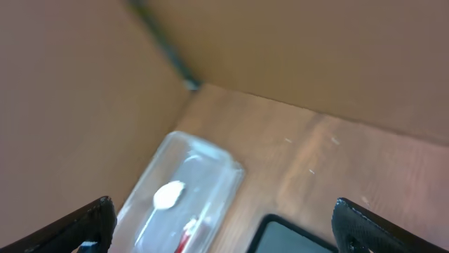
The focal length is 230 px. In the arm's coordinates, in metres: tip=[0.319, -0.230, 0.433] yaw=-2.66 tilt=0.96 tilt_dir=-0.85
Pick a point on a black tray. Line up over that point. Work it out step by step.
Black tray: at (289, 239)
Spot straight below the gripper: (291, 240)
Error right in the picture ~ -0.005 m
Error up in the picture ~ 0.001 m
Picture right, in the arm's axes = (cos(yaw), sin(yaw)) = (cos(-2.66), sin(-2.66)) = (-0.886, -0.463)
Picture up, in the arm's axes = (-sin(yaw), cos(yaw)) = (0.463, -0.886)
Move = error right * picture right + error up * picture up = -0.005 * (-0.886, -0.463) + 0.001 * (0.463, -0.886) = (0.005, 0.001) m
New position = tip + move = (0.319, -0.230) + (0.005, 0.001) = (0.324, -0.229) m
Distance to move = sqrt(0.005**2 + 0.001**2) = 0.005 m
Lined up before moving (within 0.02 m)? 0.005 < 0.02, so yes
